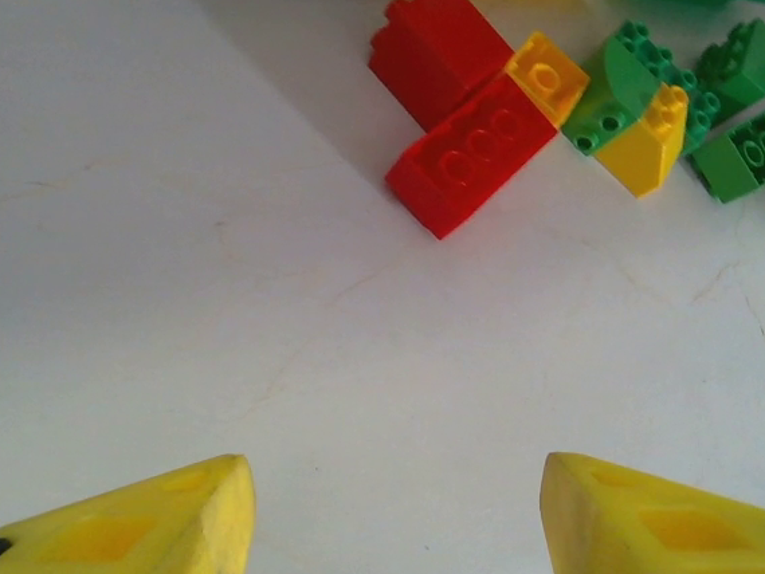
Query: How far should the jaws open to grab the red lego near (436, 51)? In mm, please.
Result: Best guess: 43 mm.
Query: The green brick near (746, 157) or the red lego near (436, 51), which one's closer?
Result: The red lego is closer to the camera.
